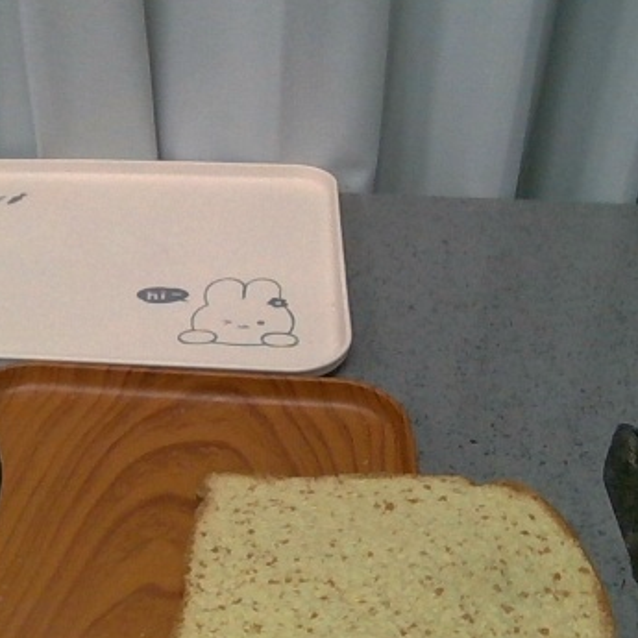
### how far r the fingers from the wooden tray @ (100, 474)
That's about 25.9 cm.

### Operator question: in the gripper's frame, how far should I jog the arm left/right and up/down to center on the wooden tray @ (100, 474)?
Move the gripper 6.8 cm left and 18.0 cm down.

